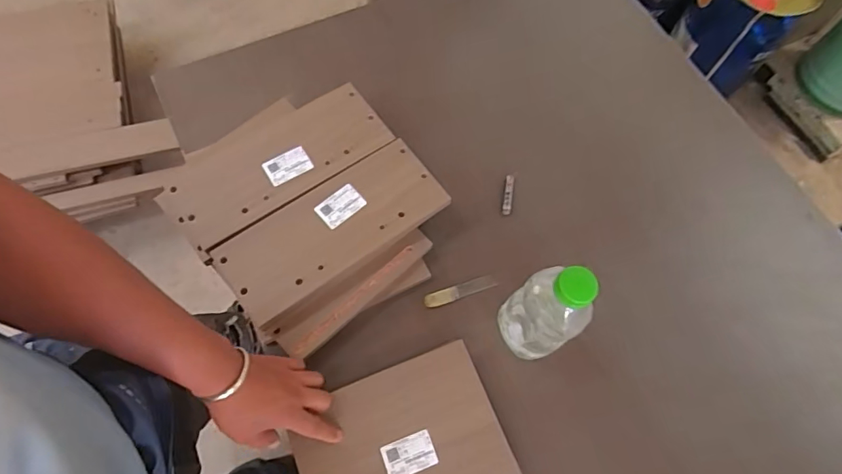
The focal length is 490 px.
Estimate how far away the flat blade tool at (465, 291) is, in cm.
68.7
